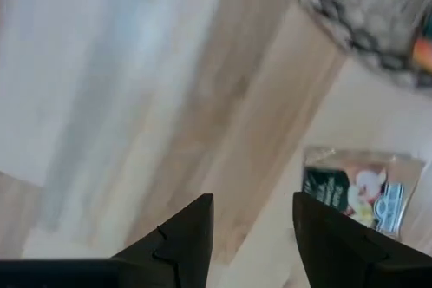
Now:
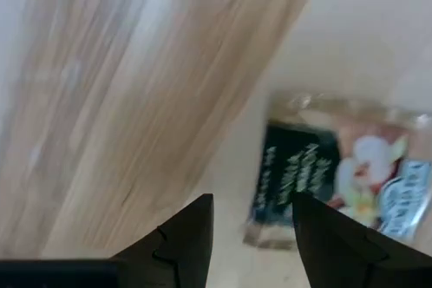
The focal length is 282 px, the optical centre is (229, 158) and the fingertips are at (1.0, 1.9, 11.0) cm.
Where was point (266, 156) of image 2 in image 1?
[305, 186]
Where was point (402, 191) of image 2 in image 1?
[388, 202]
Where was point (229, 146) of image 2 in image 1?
[283, 182]
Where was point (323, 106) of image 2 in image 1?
[335, 156]
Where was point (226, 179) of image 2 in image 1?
[282, 203]
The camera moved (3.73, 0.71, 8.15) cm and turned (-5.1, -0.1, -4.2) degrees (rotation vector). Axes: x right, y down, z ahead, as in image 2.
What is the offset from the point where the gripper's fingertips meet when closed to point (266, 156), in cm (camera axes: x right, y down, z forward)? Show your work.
Same point in image 1: (305, 186)
Lens distortion: small
Without the rotation = (305, 186) rotated by (5.1, 0.1, 4.2) degrees = (304, 166)
Disparity in x = 304 - 266 = 38 px
Pixels from centre = 304 - 229 = 75 px
Depth = (focal length * move right - pixels from centre * move ahead) / disparity = (282 * 3.73 - 75 * 8.15) / 38 = (1051.86 - 611.25) / 38 = 440.61 / 38 = 11.6 cm
Right of the camera = (x - centre x) * depth / focal length = (266 - 229) * 11.6 / 282 = 1.5 cm
Down from the camera = (y - centre y) * depth / focal length = (156 - 158) * 11.6 / 282 = -0.1 cm
Offset = (right, down, depth) - fingertips = (1.5, -0.1, 11.6) - (1.0, 1.9, 11.0) = (0.5, -2.0, 0.6) cm
Would the fingertips close on that exact spot? maybe
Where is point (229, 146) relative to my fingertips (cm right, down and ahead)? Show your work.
Same point in image 1: (283, 182)
Lens distortion: small
Without the rotation = (283, 182) rotated by (5.1, 0.1, 4.2) degrees = (282, 161)
Disparity in x = 282 - 229 = 53 px
Pixels from centre = 282 - 229 = 53 px
Depth = (focal length * move right - pixels from centre * move ahead) / disparity = (282 * 3.73 - 53 * 8.15) / 53 = (1051.86 - 431.95) / 53 = 619.91 / 53 = 11.7 cm
Right of the camera = (x - centre x) * depth / focal length = (229 - 229) * 11.7 / 282 = 0.0 cm
Down from the camera = (y - centre y) * depth / focal length = (146 - 158) * 11.7 / 282 = -0.5 cm
Offset = (right, down, depth) - fingertips = (0.0, -0.5, 11.7) - (1.0, 1.9, 11.0) = (-1.0, -2.4, 0.7) cm
Would the fingertips close on that exact spot? no
